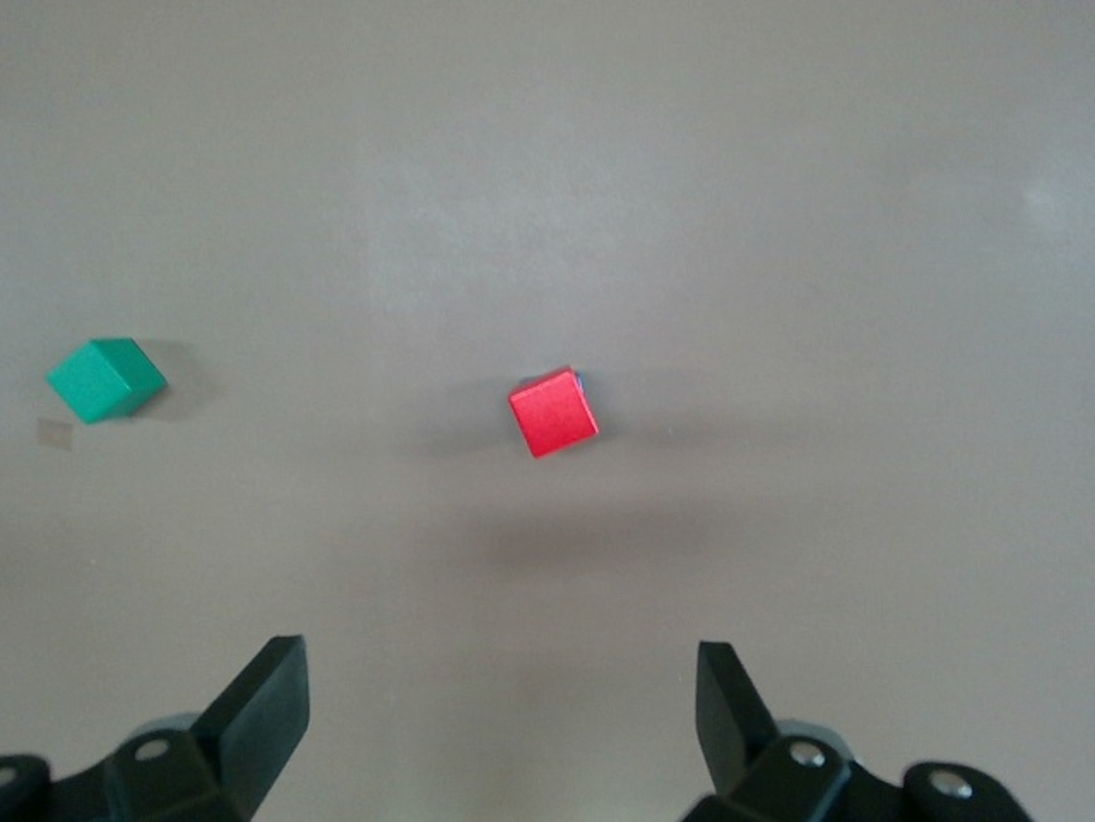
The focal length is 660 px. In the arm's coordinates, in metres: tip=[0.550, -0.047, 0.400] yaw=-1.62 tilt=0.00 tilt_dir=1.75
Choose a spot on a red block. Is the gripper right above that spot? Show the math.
Red block: at (553, 415)
Going straight down, the gripper lands at: (534, 444)
Offset right in the image ≈ 0.014 m
Offset up in the image ≈ 0.022 m
Image right, in the arm's axes = (cos(yaw), sin(yaw)) = (cos(-1.62), sin(-1.62)) = (-0.049, -0.999)
Image up, in the arm's axes = (-sin(yaw), cos(yaw)) = (0.999, -0.049)
Move = offset right × image right + offset up × image up = 0.014 × (-0.049, -0.999) + 0.022 × (0.999, -0.049) = (0.021, -0.015) m
Target = tip + move = (0.550, -0.047) + (0.021, -0.015) = (0.571, -0.062) m
Distance to move = √(0.021² + (-0.015)²) = 0.026 m
Lined up (within 0.02 m)? 0.026 ≥ 0.02, so no
